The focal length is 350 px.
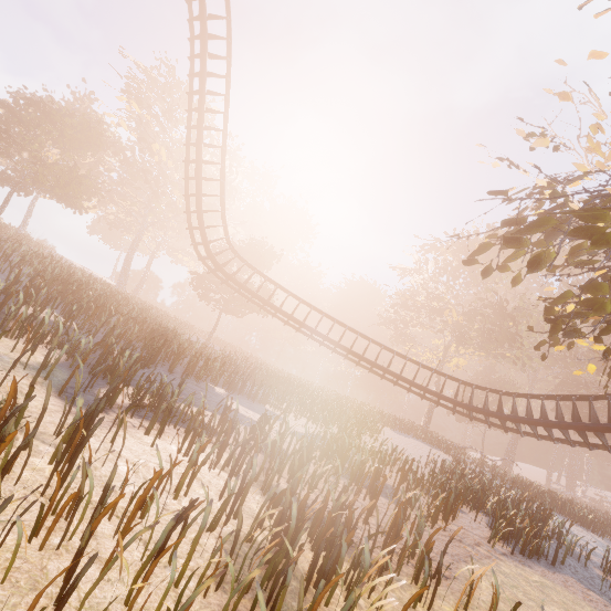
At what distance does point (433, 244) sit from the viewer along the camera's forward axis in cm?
4081

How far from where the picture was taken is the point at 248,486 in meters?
6.06

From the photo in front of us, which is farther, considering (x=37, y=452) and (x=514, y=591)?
(x=514, y=591)

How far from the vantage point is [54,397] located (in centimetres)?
777

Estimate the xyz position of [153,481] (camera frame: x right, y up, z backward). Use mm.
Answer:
(-1908, -2218, -4528)

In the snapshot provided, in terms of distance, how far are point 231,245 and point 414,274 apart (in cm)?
2863

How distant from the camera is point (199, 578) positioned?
14.1ft

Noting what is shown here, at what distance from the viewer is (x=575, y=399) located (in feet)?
49.0

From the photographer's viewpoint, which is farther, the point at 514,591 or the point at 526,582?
the point at 526,582

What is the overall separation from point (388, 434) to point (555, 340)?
19263mm

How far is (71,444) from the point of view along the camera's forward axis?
5.50m

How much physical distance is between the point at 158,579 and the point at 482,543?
10.2 meters

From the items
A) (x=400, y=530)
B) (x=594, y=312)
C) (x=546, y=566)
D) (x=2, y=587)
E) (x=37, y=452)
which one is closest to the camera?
(x=2, y=587)

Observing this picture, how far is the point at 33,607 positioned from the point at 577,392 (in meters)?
56.3

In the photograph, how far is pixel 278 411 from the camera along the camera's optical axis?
18144mm

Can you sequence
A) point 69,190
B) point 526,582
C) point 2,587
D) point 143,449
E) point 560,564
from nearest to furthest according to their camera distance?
point 2,587 → point 143,449 → point 526,582 → point 560,564 → point 69,190

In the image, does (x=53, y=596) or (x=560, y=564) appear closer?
(x=53, y=596)

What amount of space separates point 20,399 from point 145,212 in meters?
39.5

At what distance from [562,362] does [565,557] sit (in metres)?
38.9

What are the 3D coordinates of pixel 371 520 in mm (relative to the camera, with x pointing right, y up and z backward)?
(1686, -5422, -8717)

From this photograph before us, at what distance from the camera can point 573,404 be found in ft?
48.8

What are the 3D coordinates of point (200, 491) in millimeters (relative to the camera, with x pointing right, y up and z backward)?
(-1945, -3479, -6671)

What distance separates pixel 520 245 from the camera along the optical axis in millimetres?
7001
